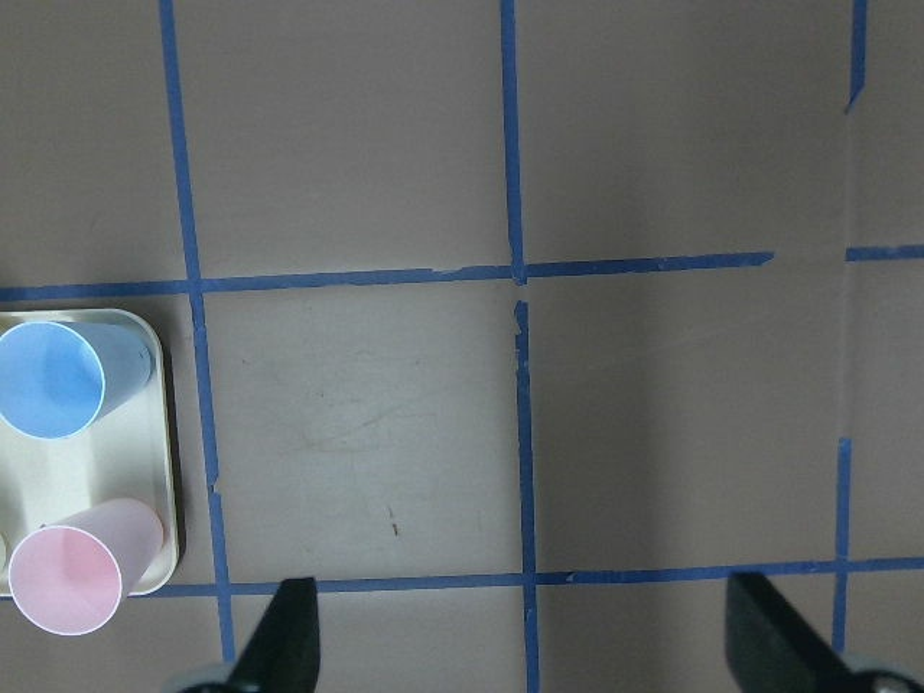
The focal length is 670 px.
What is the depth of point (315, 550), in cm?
52.2
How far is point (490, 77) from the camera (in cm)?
47.3
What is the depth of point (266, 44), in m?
0.473
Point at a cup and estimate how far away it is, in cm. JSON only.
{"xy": [75, 569], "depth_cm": 48.7}
